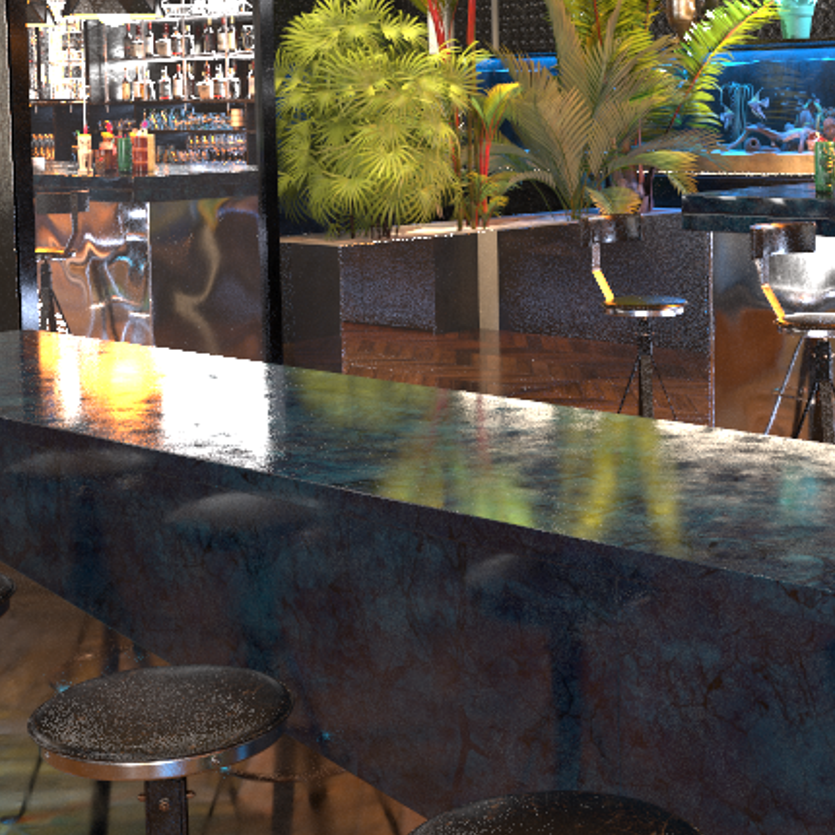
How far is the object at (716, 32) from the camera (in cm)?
1059.3
